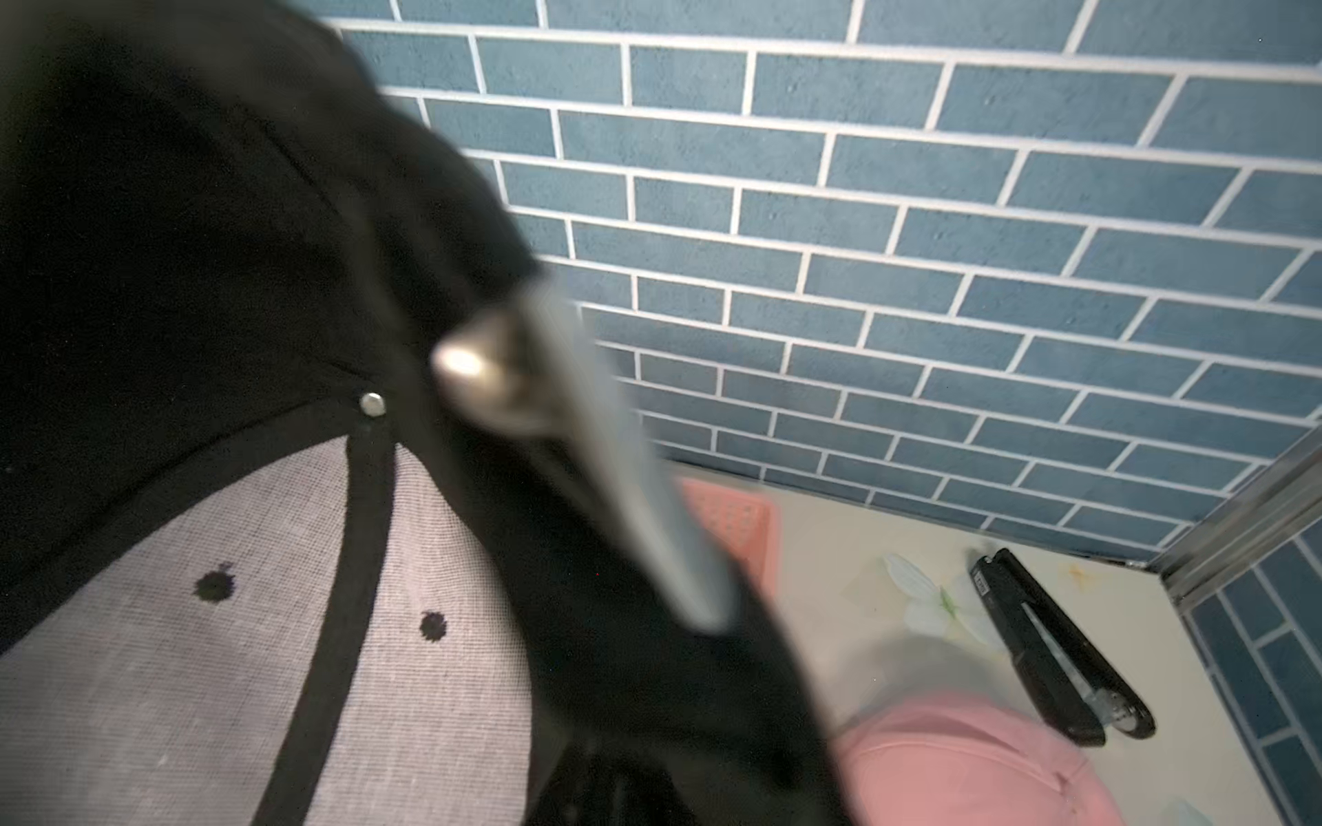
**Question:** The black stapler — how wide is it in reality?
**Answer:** That'd be about 2.5 inches.

